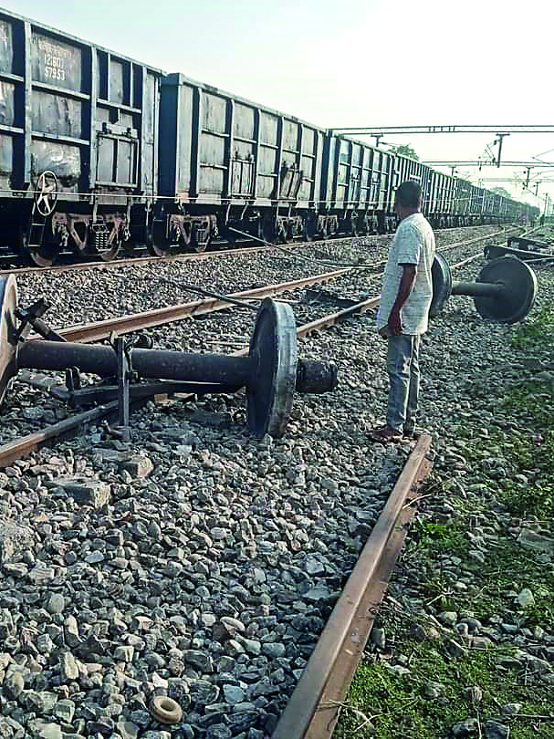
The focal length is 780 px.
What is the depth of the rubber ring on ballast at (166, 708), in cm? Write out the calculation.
Opposite edges: (150, 710), (182, 710)
Physical span ≈ 9.9 cm
Span in the image = 182 - 150 = 32 px
Distance = focal length * physical span / span in the image = 780 * 9.9 / 32 = 241.3 cm
